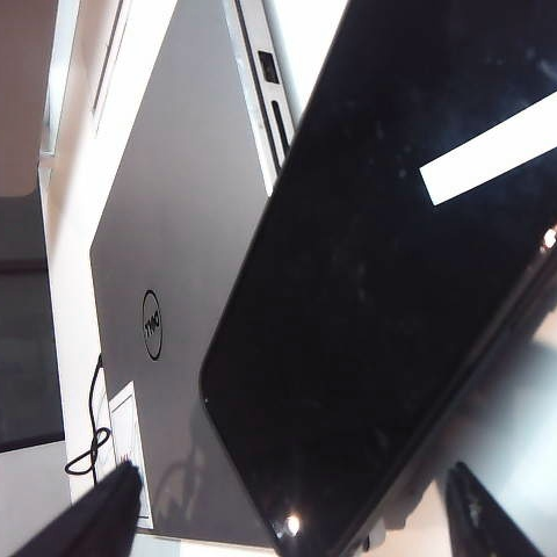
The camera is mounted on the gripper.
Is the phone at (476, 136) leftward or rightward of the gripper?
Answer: right
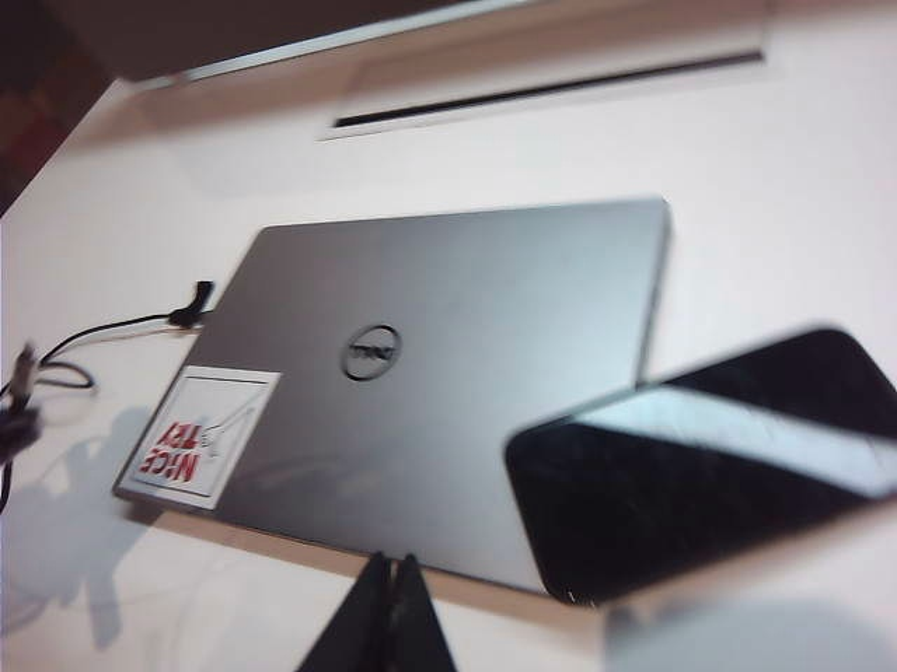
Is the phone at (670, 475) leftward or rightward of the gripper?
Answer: right
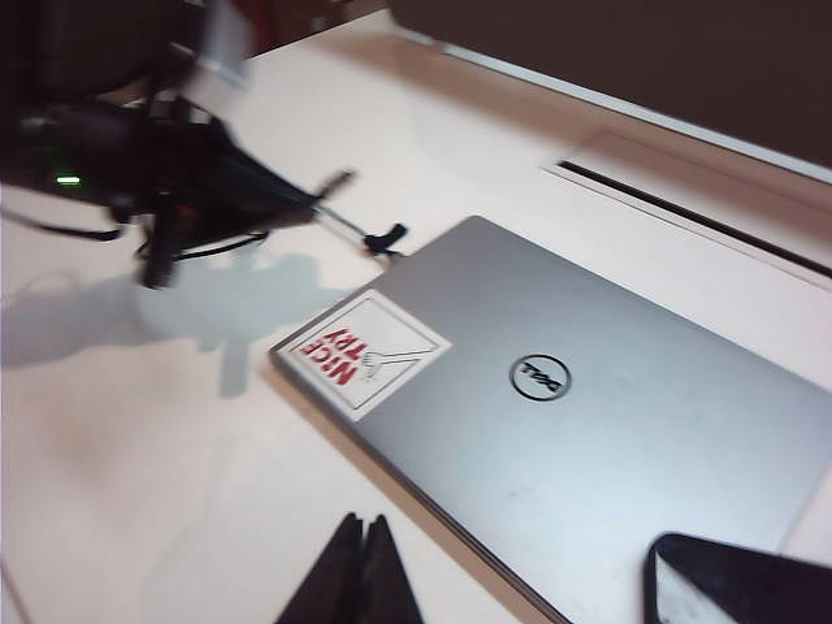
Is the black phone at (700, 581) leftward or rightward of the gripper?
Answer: right
